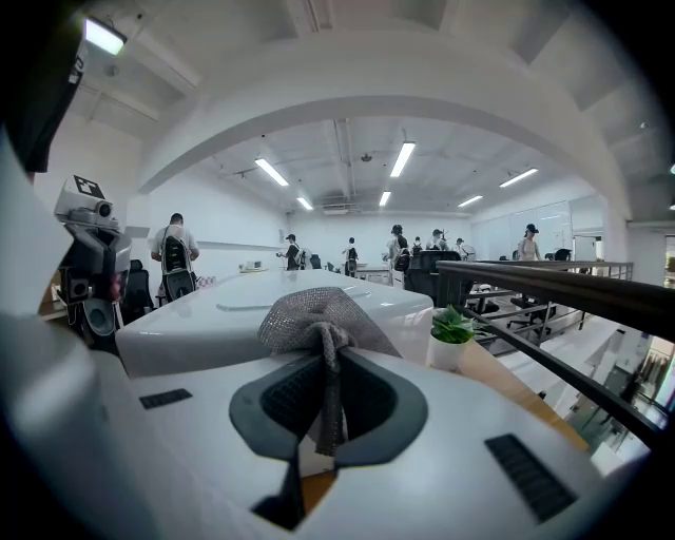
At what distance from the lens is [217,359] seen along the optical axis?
0.09m

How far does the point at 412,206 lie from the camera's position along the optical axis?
549.4 cm

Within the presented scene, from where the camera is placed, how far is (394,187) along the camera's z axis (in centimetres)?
502.4

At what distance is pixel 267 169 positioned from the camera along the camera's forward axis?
2728mm

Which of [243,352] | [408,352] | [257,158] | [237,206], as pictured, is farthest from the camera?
[237,206]

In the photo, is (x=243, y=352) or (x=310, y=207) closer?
(x=243, y=352)

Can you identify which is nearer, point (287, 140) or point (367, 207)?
point (287, 140)

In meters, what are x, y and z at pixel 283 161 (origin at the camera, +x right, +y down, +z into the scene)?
(-1.328, -2.557, 3.267)

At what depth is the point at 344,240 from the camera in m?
5.77

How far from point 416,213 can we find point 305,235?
4286 millimetres

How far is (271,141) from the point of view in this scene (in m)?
2.54

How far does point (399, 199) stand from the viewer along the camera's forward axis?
5.51m

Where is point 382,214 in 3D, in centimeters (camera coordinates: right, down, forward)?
(160.6, -202.2, 562.8)

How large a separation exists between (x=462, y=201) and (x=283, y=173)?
6230 millimetres

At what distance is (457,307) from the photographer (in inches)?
30.94

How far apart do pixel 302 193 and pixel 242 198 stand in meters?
1.95

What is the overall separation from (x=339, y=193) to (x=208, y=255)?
14.643ft

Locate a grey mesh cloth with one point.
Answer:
[317,317]
